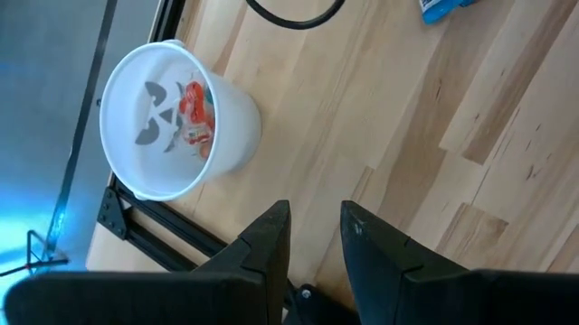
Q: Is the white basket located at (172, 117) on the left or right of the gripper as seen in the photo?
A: Left.
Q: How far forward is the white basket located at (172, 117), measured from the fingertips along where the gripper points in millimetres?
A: 270 mm.
